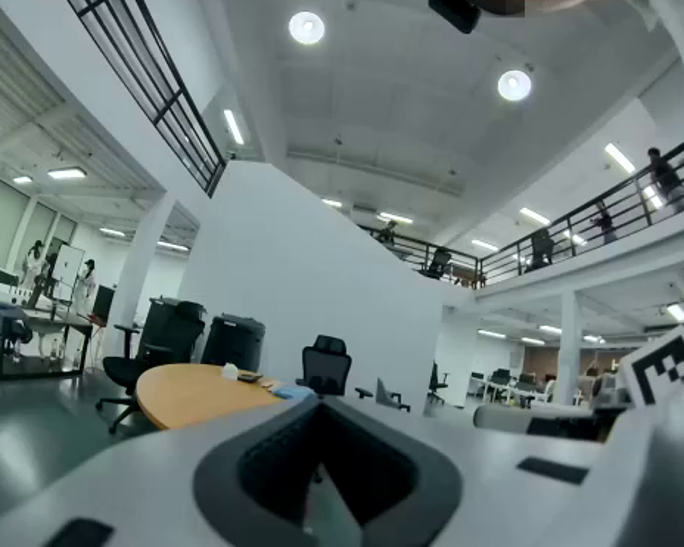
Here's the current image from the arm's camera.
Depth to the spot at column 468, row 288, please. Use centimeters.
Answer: approximately 513.0 cm
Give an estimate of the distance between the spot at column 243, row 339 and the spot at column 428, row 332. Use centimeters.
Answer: approximately 245.3 cm
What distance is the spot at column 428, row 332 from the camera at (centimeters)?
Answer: approximately 305.2 cm
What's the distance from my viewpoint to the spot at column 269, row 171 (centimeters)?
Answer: approximately 328.6 cm
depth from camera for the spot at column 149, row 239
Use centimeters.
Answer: approximately 202.0 cm
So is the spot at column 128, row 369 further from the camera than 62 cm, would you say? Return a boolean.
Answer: true
